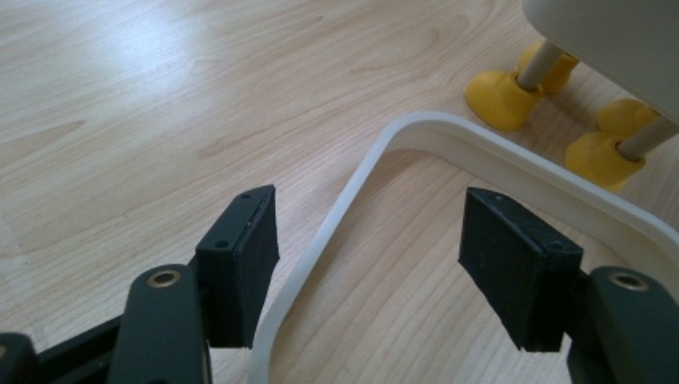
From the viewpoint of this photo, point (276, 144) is 195 millimetres away.
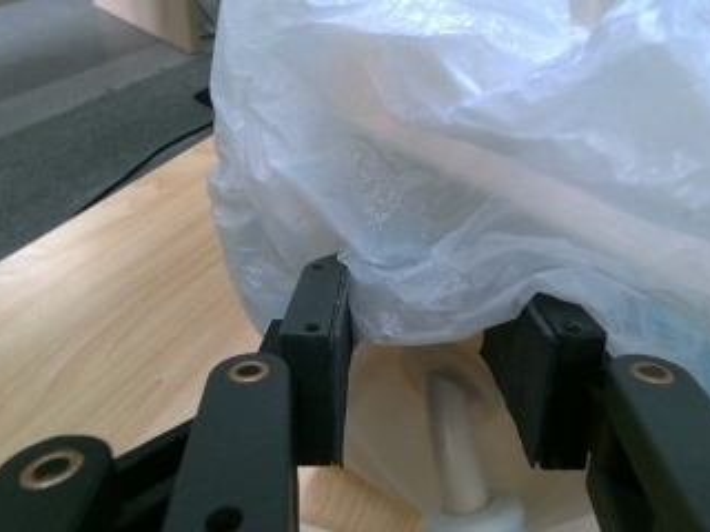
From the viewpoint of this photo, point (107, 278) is 428 millimetres away.
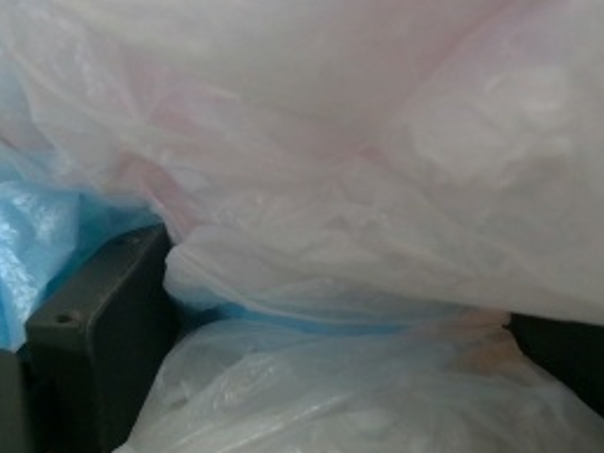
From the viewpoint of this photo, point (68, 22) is 80 millimetres away.
